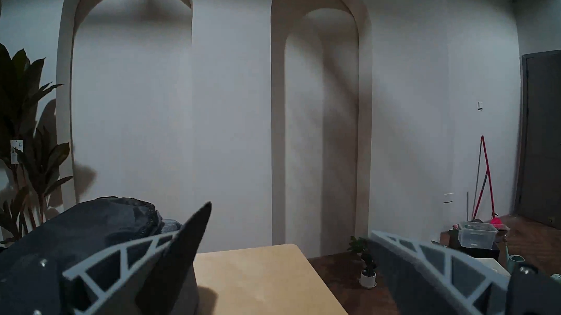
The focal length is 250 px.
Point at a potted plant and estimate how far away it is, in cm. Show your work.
Pixel: (359, 245)
Edge pixels: (355, 237), (372, 287)
Span in pixels = √((372 − 355)² + (287 − 237)²) = 53 px
True span ≈ 36.6 cm
Distance from the camera = focal length × true span ÷ span in pixels = 250 × 36.6 ÷ 53 = 172.6 cm
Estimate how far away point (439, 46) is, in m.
2.038
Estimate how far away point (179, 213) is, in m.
1.720
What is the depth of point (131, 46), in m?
1.514
